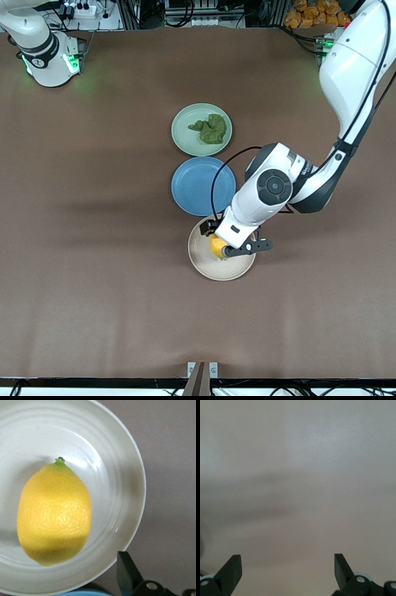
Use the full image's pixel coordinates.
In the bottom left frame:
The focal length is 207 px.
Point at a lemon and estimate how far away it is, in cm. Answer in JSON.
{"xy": [54, 512], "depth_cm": 15.5}
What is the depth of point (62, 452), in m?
0.202
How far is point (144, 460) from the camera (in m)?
0.233
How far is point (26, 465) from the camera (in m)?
0.196
